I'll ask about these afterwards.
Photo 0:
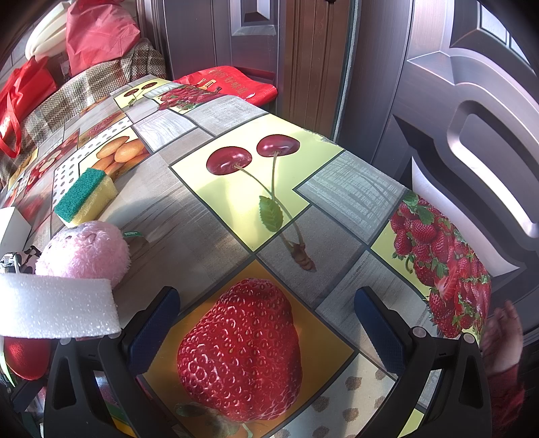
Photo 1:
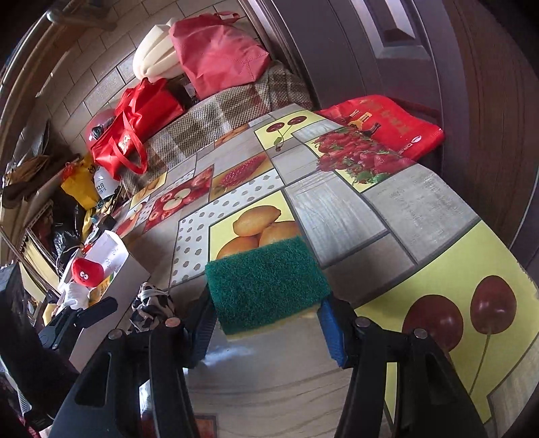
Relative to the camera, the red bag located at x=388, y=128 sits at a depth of 39.5 cm.
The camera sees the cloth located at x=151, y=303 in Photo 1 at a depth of 14.7 cm.
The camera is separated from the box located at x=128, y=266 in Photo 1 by 20.7 cm.
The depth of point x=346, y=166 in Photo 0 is 16.0 cm.
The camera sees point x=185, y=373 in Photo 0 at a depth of 8.5 cm.
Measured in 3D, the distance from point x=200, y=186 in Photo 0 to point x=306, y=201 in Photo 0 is 8.1 cm.
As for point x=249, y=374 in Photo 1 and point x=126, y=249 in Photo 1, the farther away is point x=126, y=249 in Photo 1.
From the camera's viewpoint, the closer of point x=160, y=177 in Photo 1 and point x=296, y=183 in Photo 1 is point x=296, y=183 in Photo 1.
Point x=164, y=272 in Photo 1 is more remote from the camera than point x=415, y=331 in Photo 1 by 16.3 cm.
